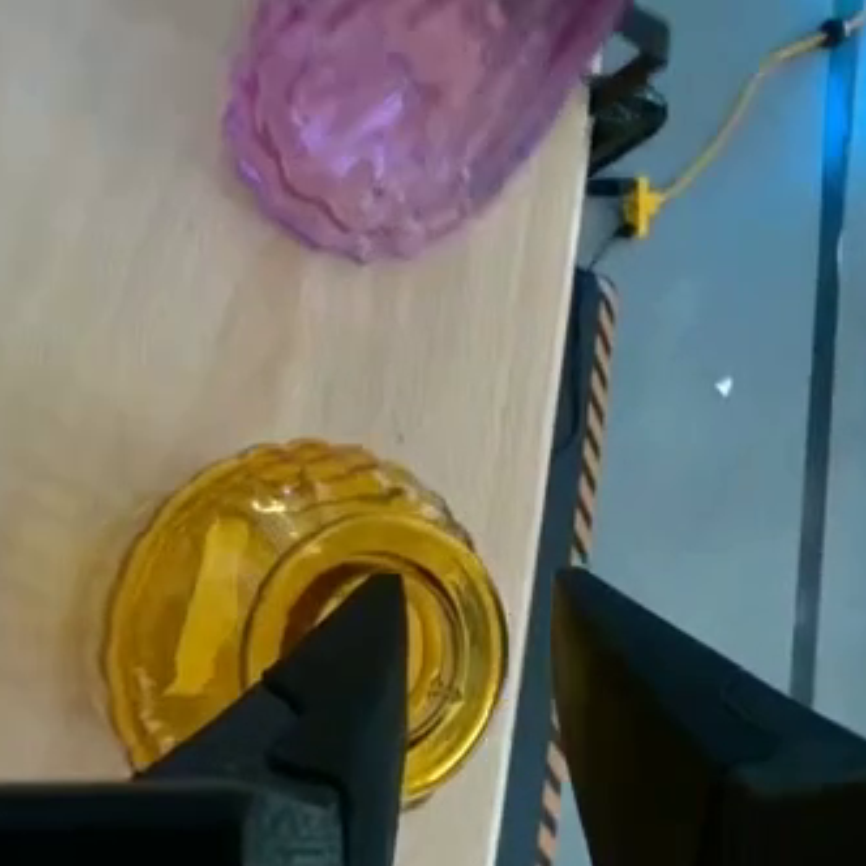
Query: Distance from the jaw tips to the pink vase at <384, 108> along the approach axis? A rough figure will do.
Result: Roughly 0.09 m ahead of the tips.
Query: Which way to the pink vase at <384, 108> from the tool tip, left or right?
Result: My answer: left.
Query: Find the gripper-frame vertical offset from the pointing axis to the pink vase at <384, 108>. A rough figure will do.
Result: The gripper should go 0.06 m up.
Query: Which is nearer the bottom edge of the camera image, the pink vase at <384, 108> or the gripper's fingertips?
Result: The gripper's fingertips are closer to the bottom edge than the pink vase at <384, 108>.
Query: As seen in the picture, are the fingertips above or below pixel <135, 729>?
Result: In the picture, the fingertips are above pixel <135, 729>.
